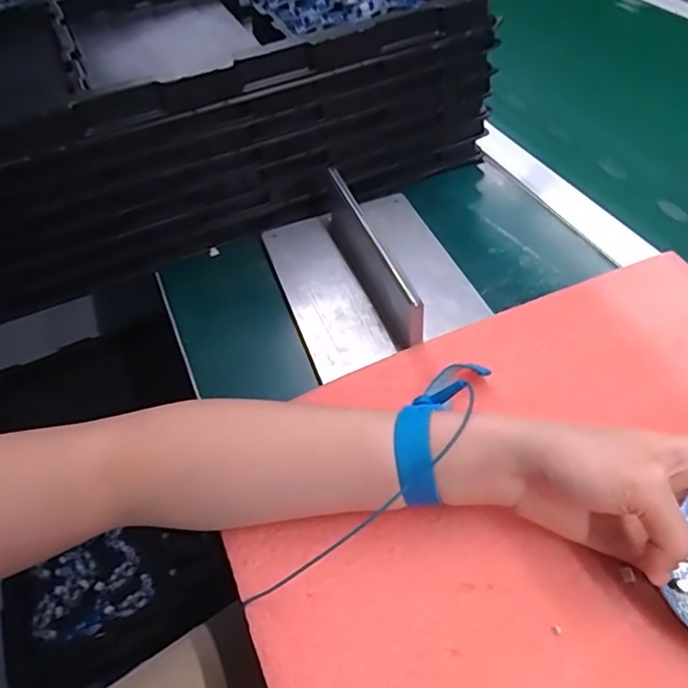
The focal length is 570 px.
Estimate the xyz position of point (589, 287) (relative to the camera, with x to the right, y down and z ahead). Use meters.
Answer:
(0.185, -0.043, 0.417)

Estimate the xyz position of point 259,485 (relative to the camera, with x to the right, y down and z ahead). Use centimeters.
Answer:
(-4.6, 7.7, 31.6)

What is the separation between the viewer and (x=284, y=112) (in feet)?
1.497

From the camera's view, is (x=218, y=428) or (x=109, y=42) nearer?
(x=218, y=428)

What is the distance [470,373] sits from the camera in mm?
368

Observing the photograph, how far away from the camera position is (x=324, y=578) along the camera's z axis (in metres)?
0.309

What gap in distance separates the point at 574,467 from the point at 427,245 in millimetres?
261

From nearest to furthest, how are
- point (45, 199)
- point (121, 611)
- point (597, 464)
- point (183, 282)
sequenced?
point (597, 464) → point (45, 199) → point (183, 282) → point (121, 611)

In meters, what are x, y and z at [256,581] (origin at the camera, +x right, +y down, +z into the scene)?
(-0.047, 0.130, 0.314)

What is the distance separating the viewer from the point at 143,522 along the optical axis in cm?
32.3

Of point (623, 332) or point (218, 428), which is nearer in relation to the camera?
point (218, 428)

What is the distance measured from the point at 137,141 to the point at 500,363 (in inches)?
12.29

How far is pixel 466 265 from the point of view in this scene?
1.542 feet

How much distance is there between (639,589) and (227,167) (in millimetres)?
414

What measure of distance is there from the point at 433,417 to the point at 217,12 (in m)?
0.484

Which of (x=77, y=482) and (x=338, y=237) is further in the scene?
(x=338, y=237)

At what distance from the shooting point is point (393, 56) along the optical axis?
466mm

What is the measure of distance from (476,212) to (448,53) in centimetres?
13.8

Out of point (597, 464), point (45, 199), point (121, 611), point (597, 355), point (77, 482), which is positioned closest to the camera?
point (597, 464)

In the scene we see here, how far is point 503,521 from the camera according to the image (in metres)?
0.321

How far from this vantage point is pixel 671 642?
27.3 cm

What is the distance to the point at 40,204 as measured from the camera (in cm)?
43.1

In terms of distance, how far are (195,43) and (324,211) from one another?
0.646 ft
